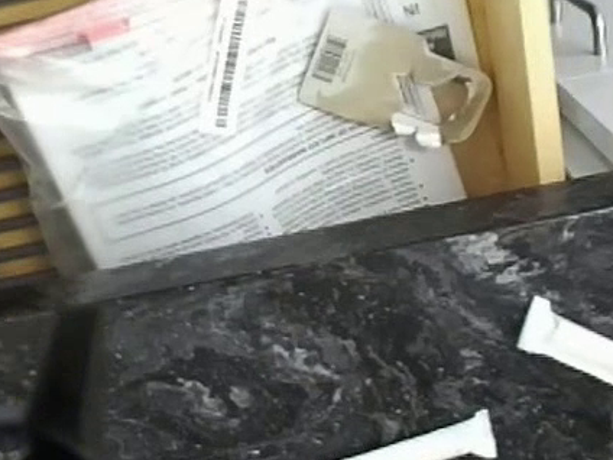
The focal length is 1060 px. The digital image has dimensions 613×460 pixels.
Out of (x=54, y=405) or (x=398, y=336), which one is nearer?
(x=54, y=405)

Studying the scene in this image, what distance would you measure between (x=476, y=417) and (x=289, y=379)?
8.9 centimetres

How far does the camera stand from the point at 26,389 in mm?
488

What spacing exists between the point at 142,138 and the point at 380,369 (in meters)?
0.18

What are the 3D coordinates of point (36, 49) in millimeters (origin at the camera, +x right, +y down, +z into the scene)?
(-139, -93, 534)

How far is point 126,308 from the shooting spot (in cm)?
47.9

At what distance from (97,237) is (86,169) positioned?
0.146 ft

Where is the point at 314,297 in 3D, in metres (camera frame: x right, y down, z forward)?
(0.003, 0.030, 0.482)

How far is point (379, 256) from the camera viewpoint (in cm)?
47.6

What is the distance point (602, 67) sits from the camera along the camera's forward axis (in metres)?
0.68

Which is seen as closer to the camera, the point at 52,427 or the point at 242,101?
the point at 52,427

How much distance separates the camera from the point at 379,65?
587mm

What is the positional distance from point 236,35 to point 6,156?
0.15 meters

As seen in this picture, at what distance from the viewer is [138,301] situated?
0.48m

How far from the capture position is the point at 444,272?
1.579 ft

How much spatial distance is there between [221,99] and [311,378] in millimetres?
168

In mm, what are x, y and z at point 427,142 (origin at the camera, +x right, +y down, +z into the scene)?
(66, -49, 602)

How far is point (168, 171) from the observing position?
582 mm

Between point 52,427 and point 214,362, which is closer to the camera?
point 52,427

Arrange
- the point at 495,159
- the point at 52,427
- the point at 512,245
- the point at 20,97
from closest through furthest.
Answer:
the point at 52,427
the point at 512,245
the point at 20,97
the point at 495,159

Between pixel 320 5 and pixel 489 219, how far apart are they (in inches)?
6.52

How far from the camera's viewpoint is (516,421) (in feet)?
1.68

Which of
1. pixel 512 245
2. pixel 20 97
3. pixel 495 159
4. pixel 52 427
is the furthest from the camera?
pixel 495 159
